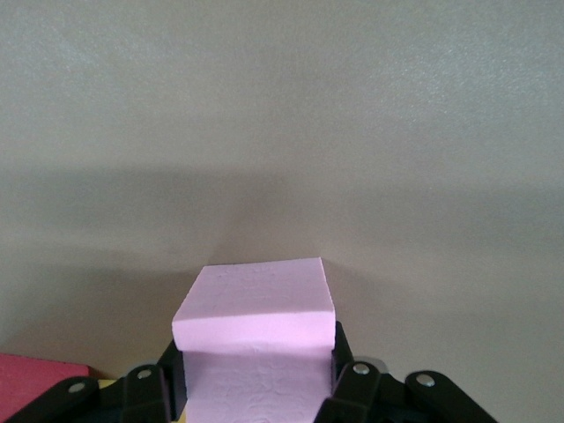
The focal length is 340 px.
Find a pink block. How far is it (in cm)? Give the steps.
Location: (253, 325)
Edge pixels: (174, 340), (333, 340)
Span in pixels = 333 - 174 = 159 px
Physical span ≈ 5.8 cm
Depth = focal length × physical span / span in pixels = 340 × 5.8 / 159 = 12.4 cm
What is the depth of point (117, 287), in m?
0.185
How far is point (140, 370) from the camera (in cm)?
11.3
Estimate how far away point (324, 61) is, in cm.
15.6
